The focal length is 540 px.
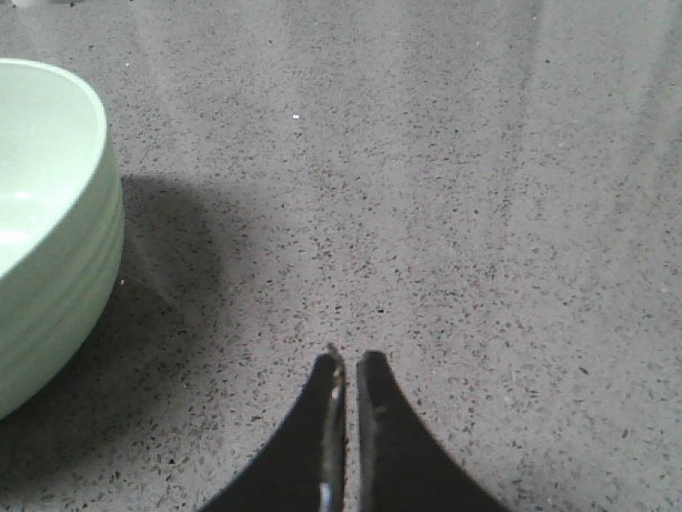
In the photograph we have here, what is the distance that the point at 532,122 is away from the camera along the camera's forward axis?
35.1 cm

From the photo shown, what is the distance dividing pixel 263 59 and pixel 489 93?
0.186 m

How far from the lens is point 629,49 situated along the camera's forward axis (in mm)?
405

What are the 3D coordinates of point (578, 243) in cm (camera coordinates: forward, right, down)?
(27.6, 12.0, -0.6)

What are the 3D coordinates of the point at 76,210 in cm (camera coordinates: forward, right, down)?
(17.9, -8.6, -1.5)

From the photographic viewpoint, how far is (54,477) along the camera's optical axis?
0.705 feet

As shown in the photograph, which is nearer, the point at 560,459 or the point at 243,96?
the point at 560,459

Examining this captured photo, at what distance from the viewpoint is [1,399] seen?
18.7 centimetres

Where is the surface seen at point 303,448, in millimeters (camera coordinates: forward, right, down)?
(79, -5, 27)

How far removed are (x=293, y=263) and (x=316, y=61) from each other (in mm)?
220

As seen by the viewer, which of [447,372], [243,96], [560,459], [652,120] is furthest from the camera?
[243,96]

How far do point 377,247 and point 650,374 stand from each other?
0.135 m

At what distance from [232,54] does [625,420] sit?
0.391 m

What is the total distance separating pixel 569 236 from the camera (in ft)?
0.919

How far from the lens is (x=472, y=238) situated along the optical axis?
0.285m

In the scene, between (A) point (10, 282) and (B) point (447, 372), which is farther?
(B) point (447, 372)

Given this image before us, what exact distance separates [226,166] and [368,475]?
300 millimetres

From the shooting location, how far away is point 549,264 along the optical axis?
0.268 m

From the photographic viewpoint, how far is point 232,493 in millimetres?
69

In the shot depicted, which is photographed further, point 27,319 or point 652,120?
point 652,120

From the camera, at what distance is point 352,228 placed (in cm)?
29.8

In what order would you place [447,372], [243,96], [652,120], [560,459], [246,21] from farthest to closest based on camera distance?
[246,21] → [243,96] → [652,120] → [447,372] → [560,459]

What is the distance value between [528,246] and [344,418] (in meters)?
0.212
